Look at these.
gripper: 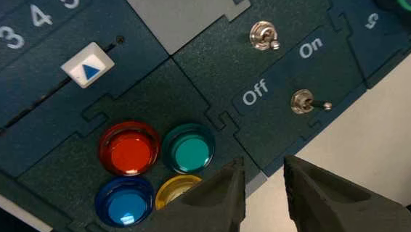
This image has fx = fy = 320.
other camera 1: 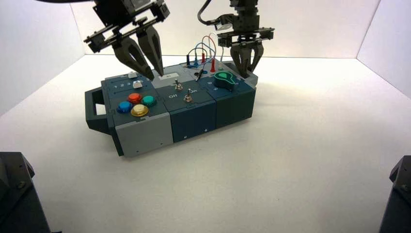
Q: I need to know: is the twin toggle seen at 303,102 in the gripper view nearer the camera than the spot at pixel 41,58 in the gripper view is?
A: no
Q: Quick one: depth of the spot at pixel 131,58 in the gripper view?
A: 0.170 m
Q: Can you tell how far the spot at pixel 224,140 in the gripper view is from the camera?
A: 0.203 m
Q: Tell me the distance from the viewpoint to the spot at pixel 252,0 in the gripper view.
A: 0.178 m
